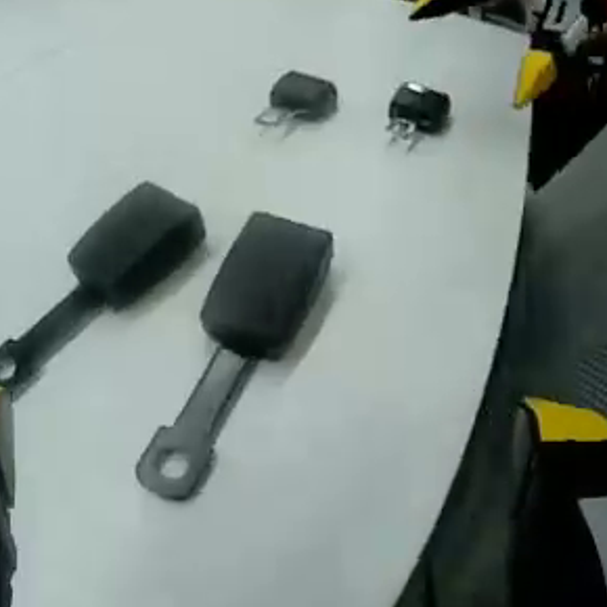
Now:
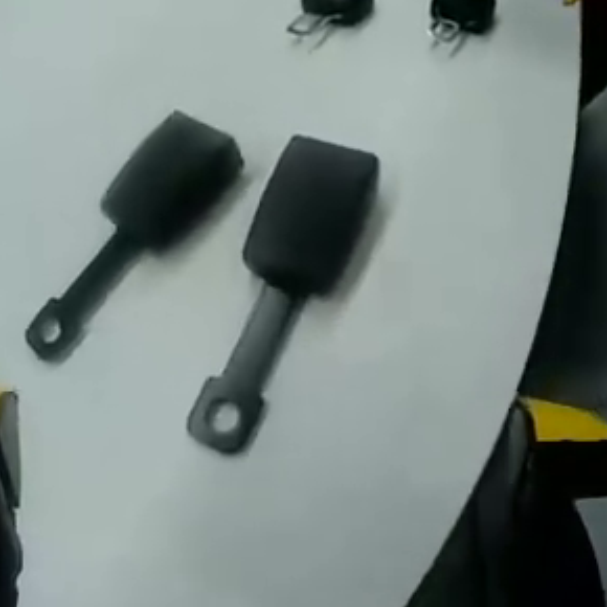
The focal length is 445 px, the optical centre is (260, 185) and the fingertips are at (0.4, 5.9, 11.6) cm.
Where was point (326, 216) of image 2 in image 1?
[281, 286]
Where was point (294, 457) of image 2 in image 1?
[243, 505]
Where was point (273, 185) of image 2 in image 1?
[232, 255]
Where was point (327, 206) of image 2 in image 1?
[283, 277]
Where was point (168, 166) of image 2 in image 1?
[134, 230]
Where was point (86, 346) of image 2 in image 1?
[41, 386]
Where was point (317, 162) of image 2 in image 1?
[275, 236]
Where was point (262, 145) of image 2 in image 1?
[225, 218]
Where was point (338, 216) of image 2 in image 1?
[292, 287]
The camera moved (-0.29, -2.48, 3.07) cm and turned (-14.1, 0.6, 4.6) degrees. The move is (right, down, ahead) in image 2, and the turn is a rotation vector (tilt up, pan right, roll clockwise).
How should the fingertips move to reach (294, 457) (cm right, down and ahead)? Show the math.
In image 1: (243, 505)
Lens distortion: too large to triangulate
Estimated depth ≈ 16.2 cm
Right of the camera ≈ 1.4 cm
Down from the camera ≈ 11.5 cm
Offset = (right, down, depth) - fingertips = (1.4, 11.5, 16.2) - (0.4, 5.9, 11.6) = (1.0, 5.6, 4.6) cm
Between the fingers? no
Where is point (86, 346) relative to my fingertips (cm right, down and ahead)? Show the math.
In image 1: (41, 386)
Lens distortion: too large to triangulate
Estimated depth ≈ 20.1 cm
Right of the camera ≈ -8.7 cm
Down from the camera ≈ 8.1 cm
Offset = (right, down, depth) - fingertips = (-8.7, 8.1, 20.1) - (0.4, 5.9, 11.6) = (-9.1, 2.2, 8.5) cm
Between the fingers? no
